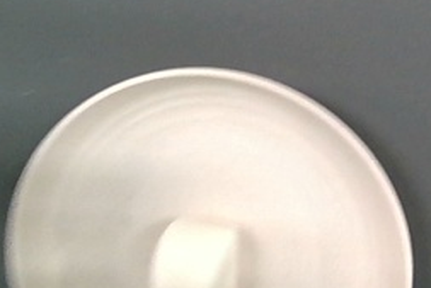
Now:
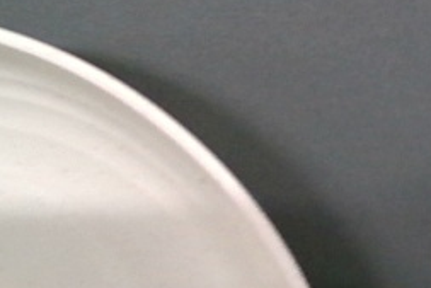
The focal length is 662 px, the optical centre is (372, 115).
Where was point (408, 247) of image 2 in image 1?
out of view
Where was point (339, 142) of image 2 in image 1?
[408, 149]
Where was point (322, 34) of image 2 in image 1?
[405, 96]
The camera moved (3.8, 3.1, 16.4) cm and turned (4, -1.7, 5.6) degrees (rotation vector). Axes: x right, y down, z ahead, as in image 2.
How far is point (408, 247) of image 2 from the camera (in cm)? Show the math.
Same point in image 1: out of view, so can't triangulate
Depth ≈ 16.5 cm
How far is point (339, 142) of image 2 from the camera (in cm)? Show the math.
Same point in image 1: (408, 149)
Lens distortion: small
Without the rotation = (408, 149) rotated by (-4, 1.7, -5.6) degrees = (433, 191)
Disparity in x = 433 - 339 = 94 px
Pixels from centre = 433 - 372 = 61 px
Depth = (focal length · move right - pixels from centre · move ahead) / disparity = (662 · 3.8 - 61 · 16.4) / 94 = (2515.6 - 1000.4) / 94 = 1515.2 / 94 = 16.1 cm
